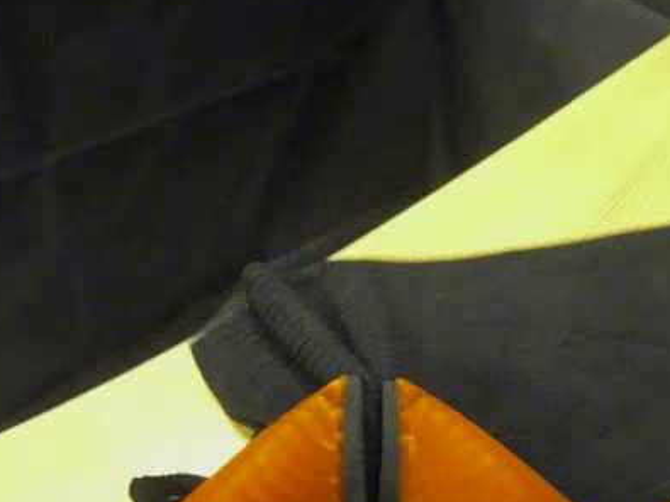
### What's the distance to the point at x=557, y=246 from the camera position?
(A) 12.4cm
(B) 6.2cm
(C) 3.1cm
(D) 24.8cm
D

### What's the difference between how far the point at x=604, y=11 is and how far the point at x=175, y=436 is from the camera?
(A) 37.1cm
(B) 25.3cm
A

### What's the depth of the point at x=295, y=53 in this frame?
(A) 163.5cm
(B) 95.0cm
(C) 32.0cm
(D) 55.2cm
D

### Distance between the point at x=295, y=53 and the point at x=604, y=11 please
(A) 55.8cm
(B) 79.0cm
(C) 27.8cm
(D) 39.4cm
D

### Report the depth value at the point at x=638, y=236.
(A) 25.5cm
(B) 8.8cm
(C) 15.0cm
A

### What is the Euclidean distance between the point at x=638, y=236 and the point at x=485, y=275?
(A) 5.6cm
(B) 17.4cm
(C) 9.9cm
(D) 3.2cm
C

